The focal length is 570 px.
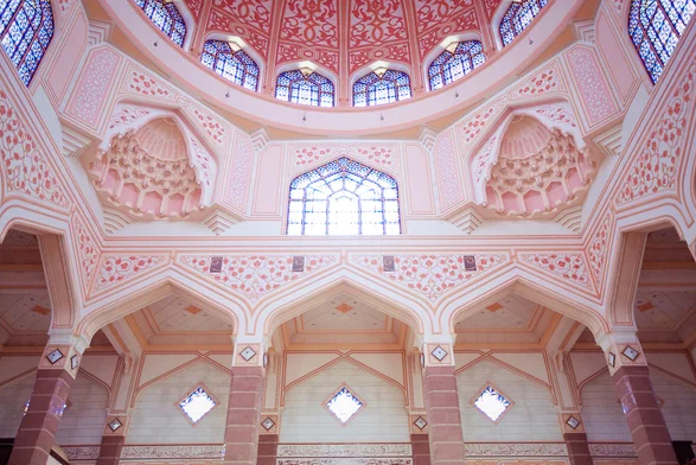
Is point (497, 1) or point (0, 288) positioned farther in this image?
point (497, 1)

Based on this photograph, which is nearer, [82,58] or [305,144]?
[82,58]

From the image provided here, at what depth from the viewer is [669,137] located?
7916 millimetres

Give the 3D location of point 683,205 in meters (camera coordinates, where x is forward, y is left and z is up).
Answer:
(7.70, -4.55, 0.36)

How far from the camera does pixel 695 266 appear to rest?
35.8 ft

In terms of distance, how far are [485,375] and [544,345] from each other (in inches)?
62.8

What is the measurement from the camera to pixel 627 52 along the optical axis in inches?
372

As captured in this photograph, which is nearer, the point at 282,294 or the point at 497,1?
the point at 282,294

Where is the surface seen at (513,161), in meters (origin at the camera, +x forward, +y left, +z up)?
(12.12, -3.54, 1.51)

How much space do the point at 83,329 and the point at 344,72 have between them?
9.21 m

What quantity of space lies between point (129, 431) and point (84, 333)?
3661 millimetres

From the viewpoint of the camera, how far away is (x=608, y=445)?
12376 mm

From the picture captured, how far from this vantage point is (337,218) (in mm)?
12415

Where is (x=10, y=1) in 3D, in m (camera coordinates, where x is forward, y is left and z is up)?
(8.46, 5.03, 3.43)

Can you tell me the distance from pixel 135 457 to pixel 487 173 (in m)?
9.67

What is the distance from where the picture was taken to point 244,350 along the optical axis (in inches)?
389

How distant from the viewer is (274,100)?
13.9 meters

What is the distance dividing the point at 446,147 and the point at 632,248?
485 centimetres

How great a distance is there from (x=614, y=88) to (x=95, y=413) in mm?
12663

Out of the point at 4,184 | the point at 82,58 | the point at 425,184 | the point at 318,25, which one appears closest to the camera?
the point at 4,184

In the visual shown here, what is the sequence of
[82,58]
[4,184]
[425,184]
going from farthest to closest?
[425,184], [82,58], [4,184]

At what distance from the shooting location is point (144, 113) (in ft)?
37.9

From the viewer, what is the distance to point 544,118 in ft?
37.5
